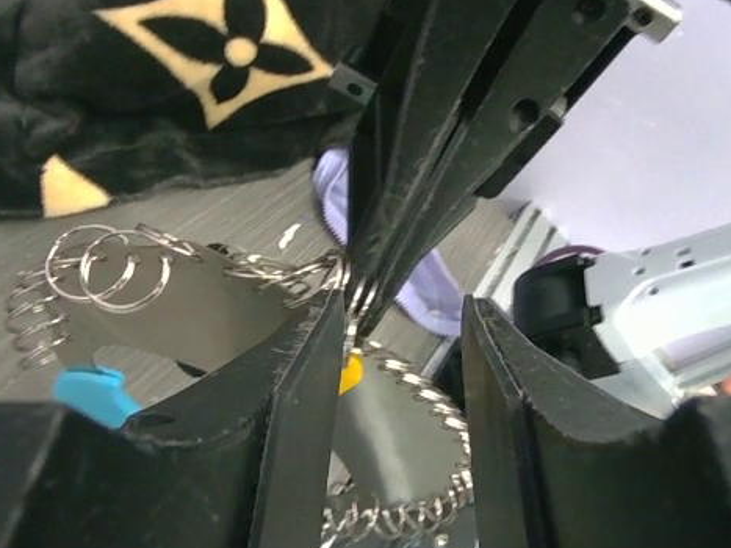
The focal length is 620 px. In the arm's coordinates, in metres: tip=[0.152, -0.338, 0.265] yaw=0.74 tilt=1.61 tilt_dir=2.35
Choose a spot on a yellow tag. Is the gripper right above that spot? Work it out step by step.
Yellow tag: pixel (354, 373)
Where the gripper would land: (87, 543)
Error right in the image ≈ 0.014 m
Error up in the image ≈ 0.005 m
Image right, in the arm's axes = (cos(yaw), sin(yaw)) = (cos(0.74), sin(0.74)) = (0.738, 0.674)
Image up, in the arm's axes = (-sin(yaw), cos(yaw)) = (-0.674, 0.738)
Move = error right × image right + error up × image up = 0.014 × (0.738, 0.674) + 0.005 × (-0.674, 0.738) = (0.007, 0.013) m
Goal = tip + move = (0.152, -0.338) + (0.007, 0.013) = (0.159, -0.325) m
Distance to move = √(0.007² + 0.013²) = 0.015 m
Lined up (within 0.02 m)? 0.015 < 0.02, so yes
